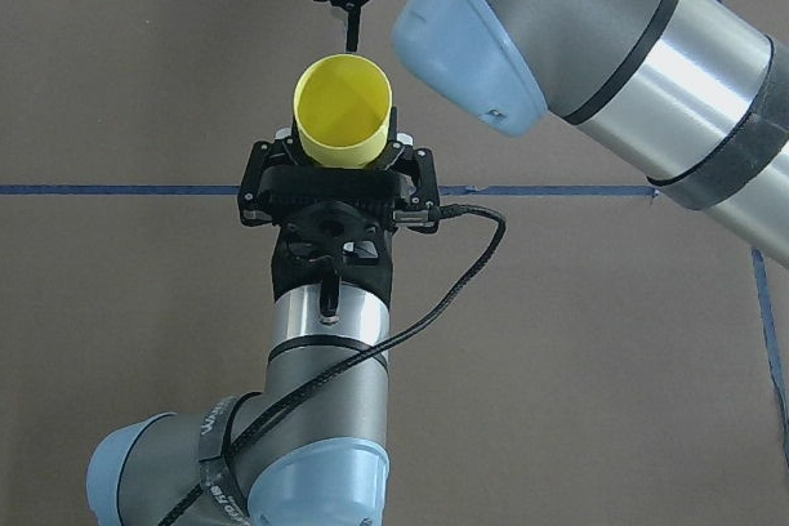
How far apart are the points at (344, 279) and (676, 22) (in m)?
0.25
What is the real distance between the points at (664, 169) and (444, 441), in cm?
46.1
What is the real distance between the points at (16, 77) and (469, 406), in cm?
57.7
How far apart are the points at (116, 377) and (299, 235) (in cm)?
37.4
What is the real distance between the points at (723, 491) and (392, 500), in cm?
29.3
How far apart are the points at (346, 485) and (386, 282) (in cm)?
13.8
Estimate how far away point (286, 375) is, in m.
0.53
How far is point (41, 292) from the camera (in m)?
0.86
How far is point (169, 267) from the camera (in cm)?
86.6
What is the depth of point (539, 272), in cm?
86.6
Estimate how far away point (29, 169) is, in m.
0.90
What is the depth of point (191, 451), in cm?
53.2
